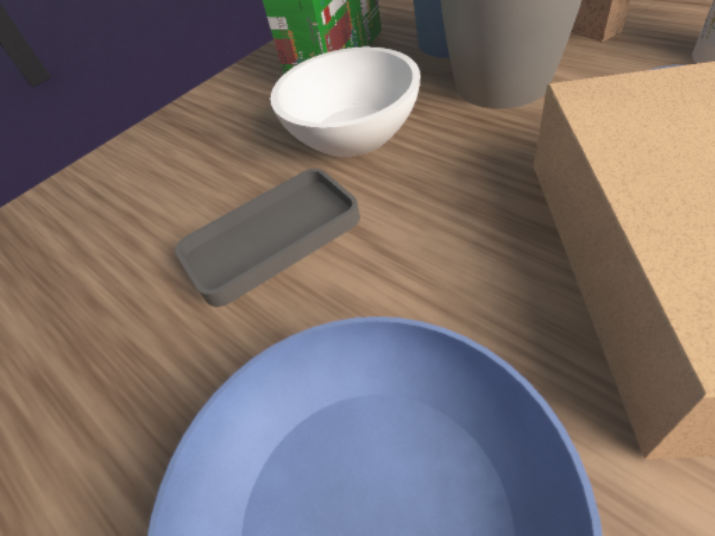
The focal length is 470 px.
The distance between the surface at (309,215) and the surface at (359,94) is 12.2 cm.
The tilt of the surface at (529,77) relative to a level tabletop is 79°.
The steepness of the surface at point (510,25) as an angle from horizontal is 83°.
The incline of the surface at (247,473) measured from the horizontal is 33°.
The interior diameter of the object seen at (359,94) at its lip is 9.0 cm.
